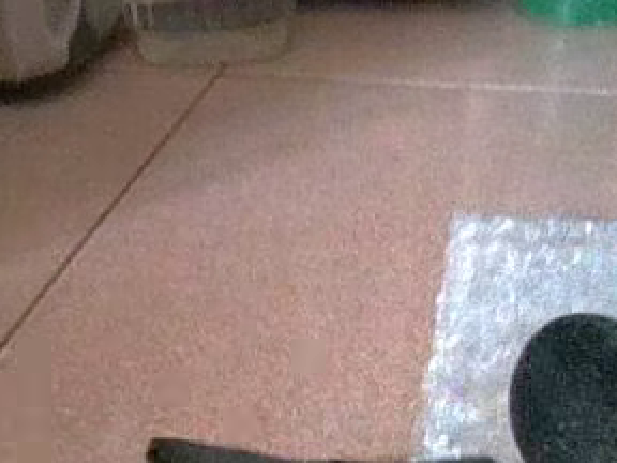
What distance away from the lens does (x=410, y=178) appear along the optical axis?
11.96 inches

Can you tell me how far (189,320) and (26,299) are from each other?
0.050 meters

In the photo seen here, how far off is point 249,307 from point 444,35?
0.756 feet

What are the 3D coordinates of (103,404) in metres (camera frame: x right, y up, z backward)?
(-0.050, -0.042, -0.204)

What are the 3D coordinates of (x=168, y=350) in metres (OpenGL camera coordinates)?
(-0.037, -0.031, -0.222)

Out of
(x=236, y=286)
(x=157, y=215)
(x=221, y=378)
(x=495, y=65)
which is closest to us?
(x=221, y=378)

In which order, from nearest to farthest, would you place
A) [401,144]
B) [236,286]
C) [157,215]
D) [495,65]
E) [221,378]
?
[221,378] < [236,286] < [157,215] < [401,144] < [495,65]

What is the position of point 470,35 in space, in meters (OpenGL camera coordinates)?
(0.074, 0.090, -0.423)

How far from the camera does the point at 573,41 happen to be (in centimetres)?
41.7

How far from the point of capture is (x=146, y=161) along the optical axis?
0.320 m

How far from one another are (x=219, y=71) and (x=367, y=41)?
0.244 feet

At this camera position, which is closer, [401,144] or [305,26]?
[401,144]

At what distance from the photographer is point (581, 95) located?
0.365 metres

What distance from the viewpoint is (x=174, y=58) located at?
403mm

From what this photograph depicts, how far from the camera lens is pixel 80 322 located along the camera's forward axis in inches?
9.16

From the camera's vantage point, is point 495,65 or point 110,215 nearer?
point 110,215

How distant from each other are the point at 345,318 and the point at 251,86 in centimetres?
17.1

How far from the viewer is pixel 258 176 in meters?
0.306

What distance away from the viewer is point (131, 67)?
0.400m

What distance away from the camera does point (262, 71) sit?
392 millimetres

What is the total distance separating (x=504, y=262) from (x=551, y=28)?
0.235 meters

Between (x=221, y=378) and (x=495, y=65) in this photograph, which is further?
(x=495, y=65)
